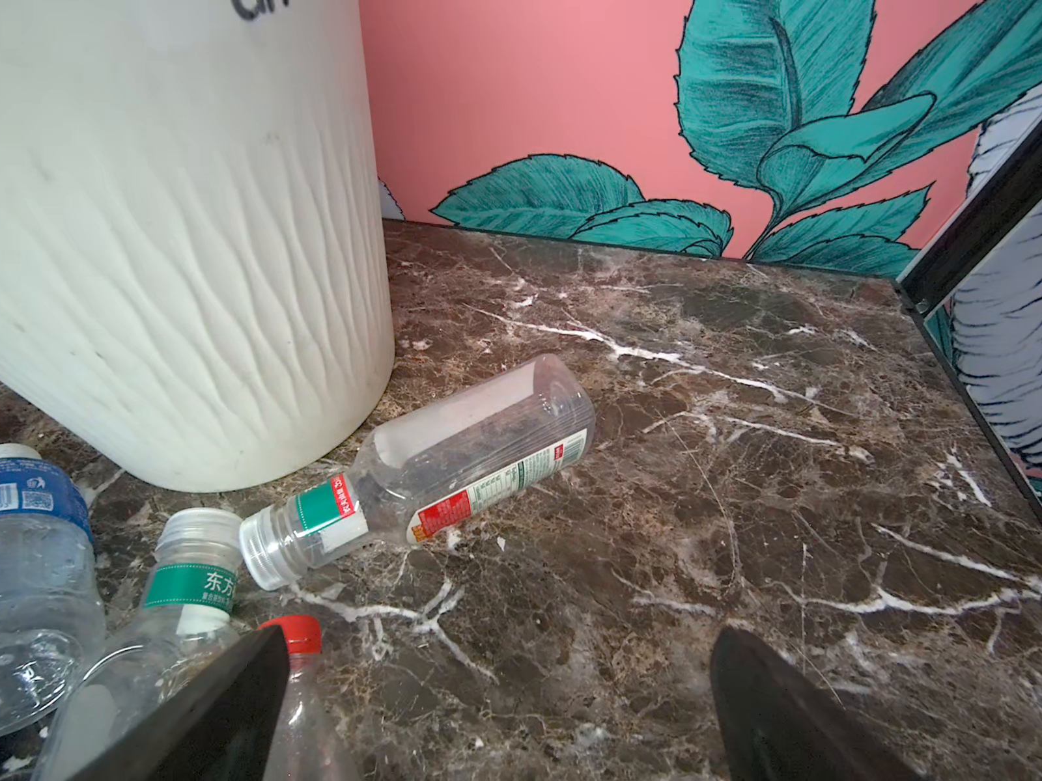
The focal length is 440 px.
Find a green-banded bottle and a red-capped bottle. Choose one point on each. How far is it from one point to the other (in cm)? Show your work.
Green-banded bottle: at (437, 466), depth ≈ 24.0 cm
Red-capped bottle: at (303, 704), depth ≈ 22.2 cm
Offset across the image ≈ 12.8 cm
Depth offset = 24.0 − 22.2 = 1.8 cm
Total distance = √(offset across the image² + depth offset²) = √(12.8² + 1.8²) = 12.9 cm
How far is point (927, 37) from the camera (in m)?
0.348
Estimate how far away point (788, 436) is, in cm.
33.0
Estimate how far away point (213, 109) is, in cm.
14.4
